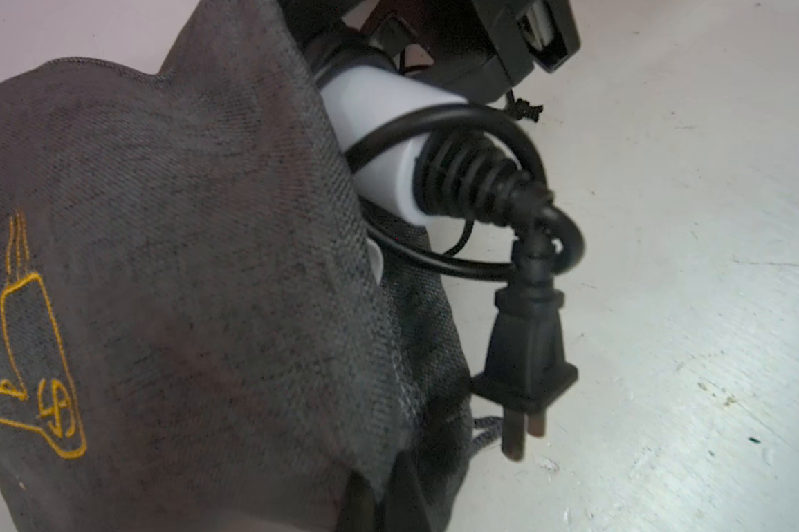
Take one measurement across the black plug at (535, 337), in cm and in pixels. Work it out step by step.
True size ≈ 4.2 cm
Edges: (504, 452), (553, 272)
Apparent size = √((553 − 504)² + (452 − 272)²) = 187 px
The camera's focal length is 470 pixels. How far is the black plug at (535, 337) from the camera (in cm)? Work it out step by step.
Distance = focal length × true size ÷ apparent size = 470 × 4.2 ÷ 187 = 10.6 cm
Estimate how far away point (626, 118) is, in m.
0.23
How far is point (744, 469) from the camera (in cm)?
17.9
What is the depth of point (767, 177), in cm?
20.5
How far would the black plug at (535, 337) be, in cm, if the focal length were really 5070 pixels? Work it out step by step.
Distance = focal length × true size ÷ apparent size = 5070 × 4.2 ÷ 187 = 113.9 cm
